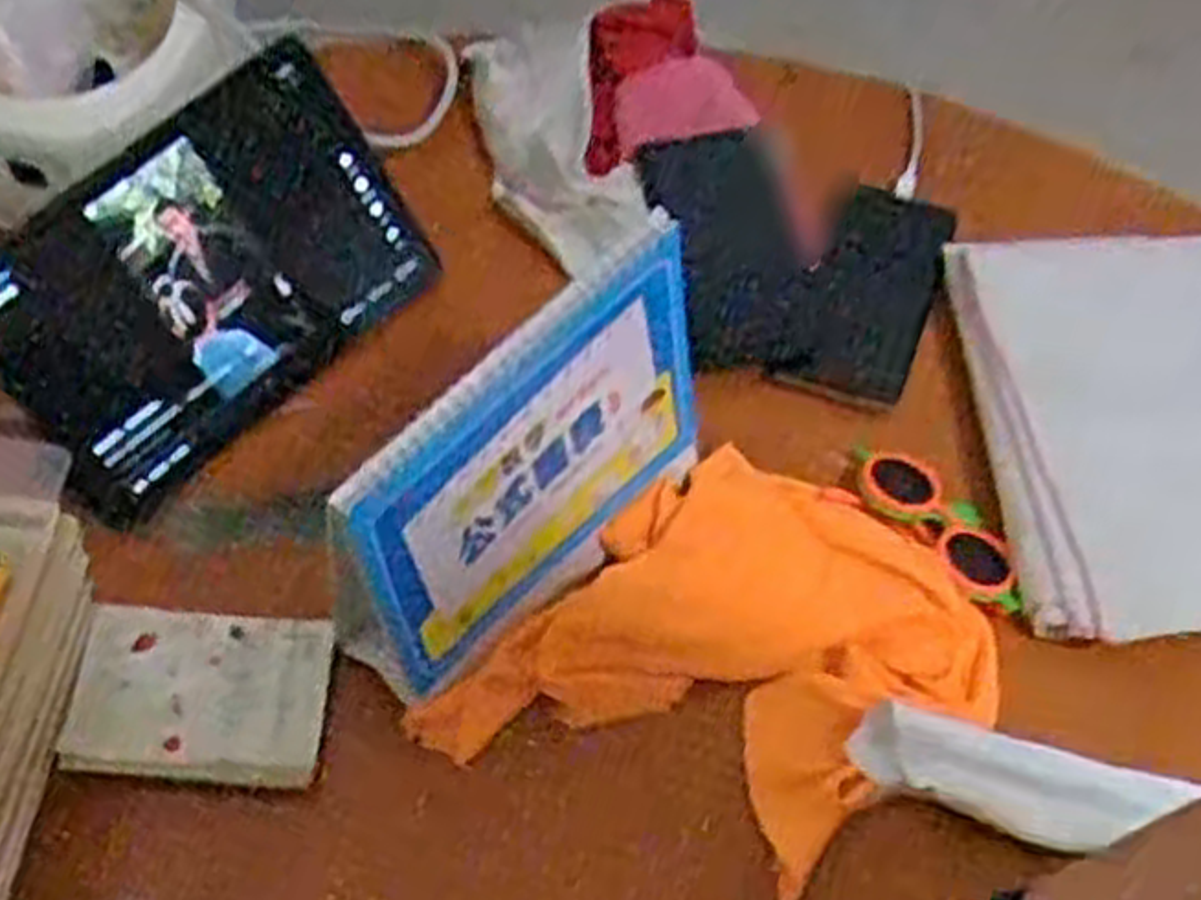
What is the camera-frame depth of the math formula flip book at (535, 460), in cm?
67.7
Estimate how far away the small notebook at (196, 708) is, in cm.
70.6
